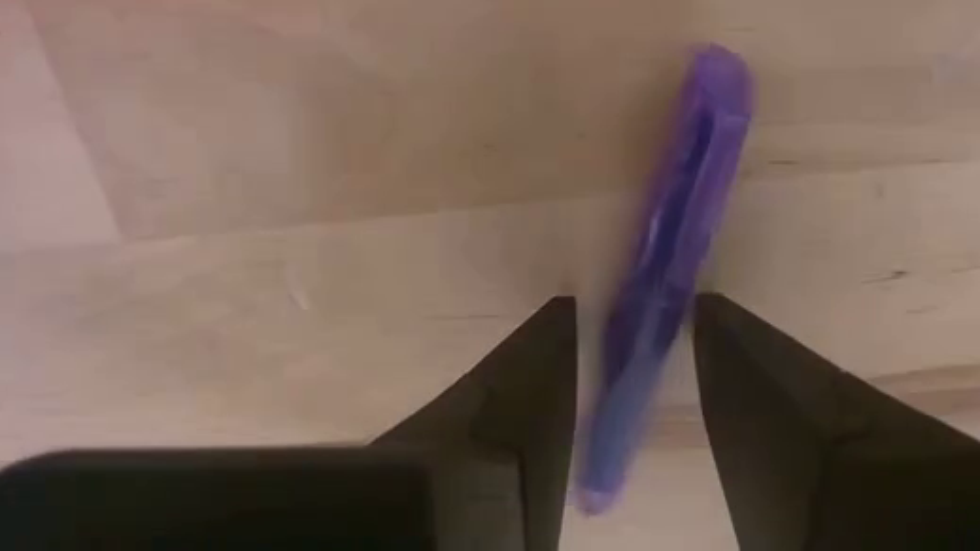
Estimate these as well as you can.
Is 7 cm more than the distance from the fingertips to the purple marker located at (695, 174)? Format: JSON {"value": true}
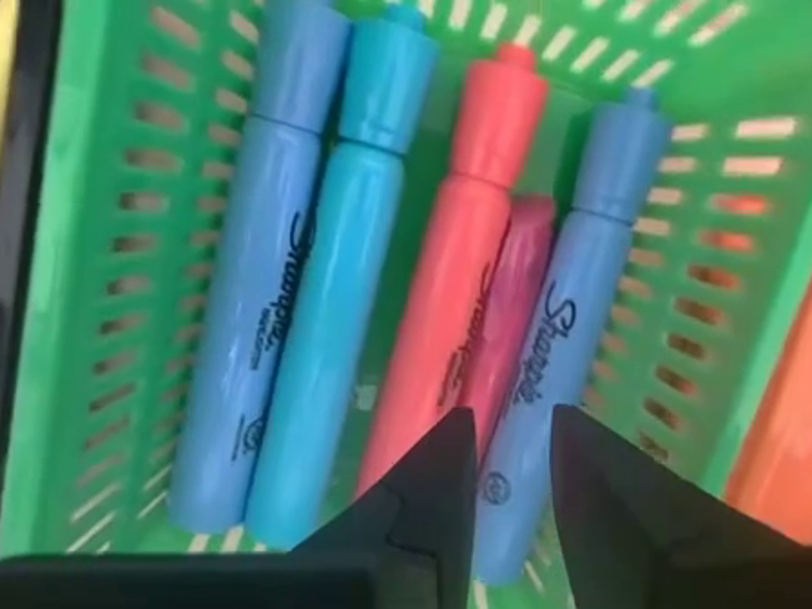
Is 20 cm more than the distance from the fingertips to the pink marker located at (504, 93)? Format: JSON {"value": true}
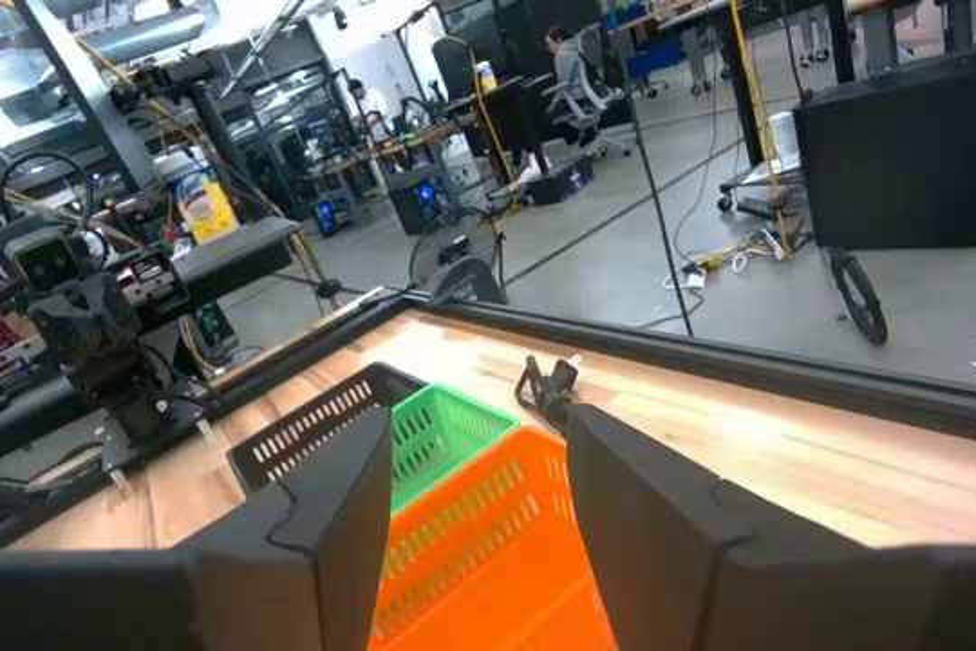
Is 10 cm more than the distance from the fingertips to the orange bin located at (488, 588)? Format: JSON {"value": false}
